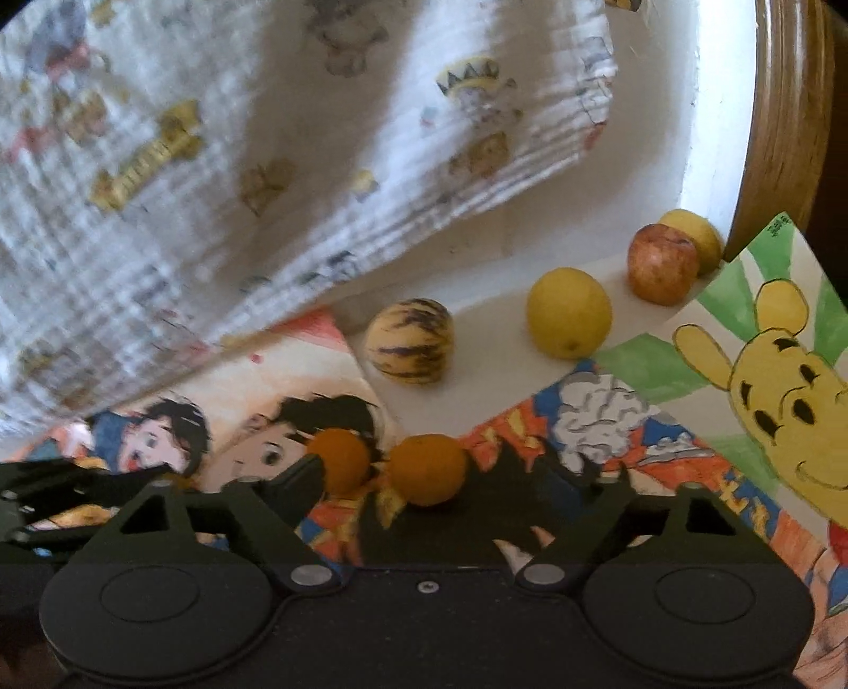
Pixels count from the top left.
Horizontal direction for moving the striped melon-like fruit @ column 409, row 341 to the yellow lemon? (left/right) Answer: right
The reddish apple stays where it is. Does the striped melon-like fruit @ column 409, row 341 need to be moved left or right to reach it? Answer: right
Compared with 96 millimetres, is the striped melon-like fruit @ column 409, row 341 wider? Answer: no
